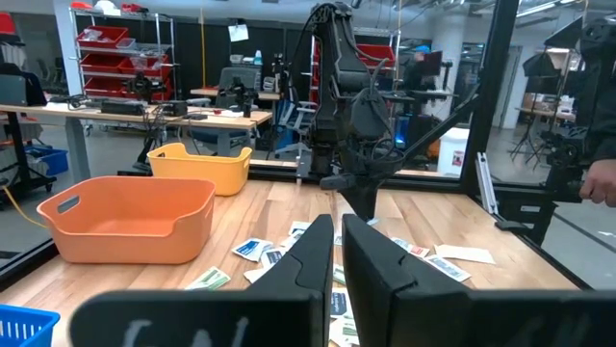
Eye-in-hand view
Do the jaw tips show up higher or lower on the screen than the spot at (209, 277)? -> The jaw tips are higher in the shot.
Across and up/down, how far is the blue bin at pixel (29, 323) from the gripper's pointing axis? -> Move 24.1 centimeters left and 14.4 centimeters down.
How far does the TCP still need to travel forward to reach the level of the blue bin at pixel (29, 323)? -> About 10.0 centimeters, forward only.
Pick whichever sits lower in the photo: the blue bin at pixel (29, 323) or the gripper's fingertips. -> The blue bin at pixel (29, 323) is lower in the photo.
